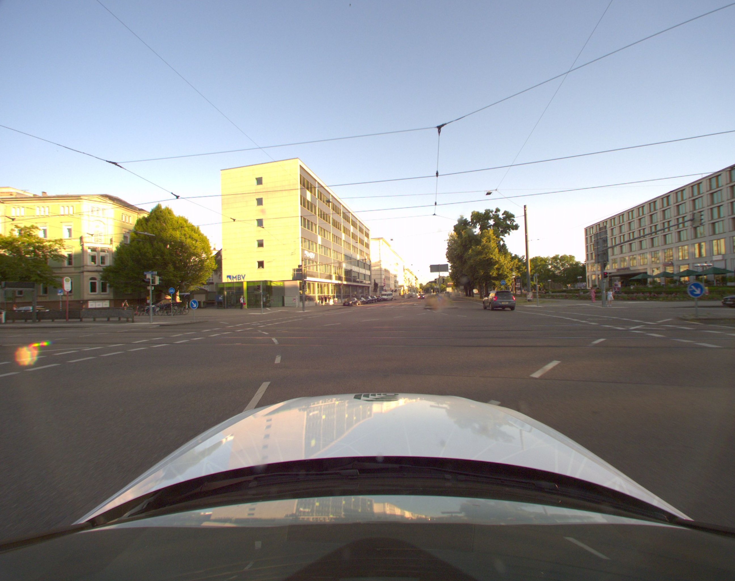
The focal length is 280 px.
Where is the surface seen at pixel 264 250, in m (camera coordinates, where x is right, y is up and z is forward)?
(-17.08, 6.02, 43.32)

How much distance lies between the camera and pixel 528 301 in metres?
35.1

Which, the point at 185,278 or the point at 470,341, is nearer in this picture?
the point at 470,341

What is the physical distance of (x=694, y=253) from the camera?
191ft

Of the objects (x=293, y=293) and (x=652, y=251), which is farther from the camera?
(x=652, y=251)

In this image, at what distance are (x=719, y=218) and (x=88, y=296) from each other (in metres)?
108

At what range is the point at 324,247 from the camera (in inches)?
2047

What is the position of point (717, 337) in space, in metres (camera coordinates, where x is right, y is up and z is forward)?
(9.46, -1.31, 7.53)

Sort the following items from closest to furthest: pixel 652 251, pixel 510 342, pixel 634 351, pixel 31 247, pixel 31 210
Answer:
1. pixel 634 351
2. pixel 510 342
3. pixel 31 247
4. pixel 31 210
5. pixel 652 251

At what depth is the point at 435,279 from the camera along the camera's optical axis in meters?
30.8

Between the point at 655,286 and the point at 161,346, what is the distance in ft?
261

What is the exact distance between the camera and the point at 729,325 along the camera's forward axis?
31.4 feet

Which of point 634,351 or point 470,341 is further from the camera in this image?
point 470,341

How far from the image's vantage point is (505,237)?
49597mm

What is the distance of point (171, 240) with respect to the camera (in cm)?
3949

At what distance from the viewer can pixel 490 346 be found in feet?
23.8

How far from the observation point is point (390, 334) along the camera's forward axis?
32.7 ft

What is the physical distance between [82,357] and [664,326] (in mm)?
18314

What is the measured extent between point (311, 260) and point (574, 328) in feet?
135

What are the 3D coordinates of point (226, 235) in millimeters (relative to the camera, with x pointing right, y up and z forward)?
(-23720, 8535, 44822)

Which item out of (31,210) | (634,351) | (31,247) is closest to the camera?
(634,351)

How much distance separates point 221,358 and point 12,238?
46.8 metres

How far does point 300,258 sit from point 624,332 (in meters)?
38.9
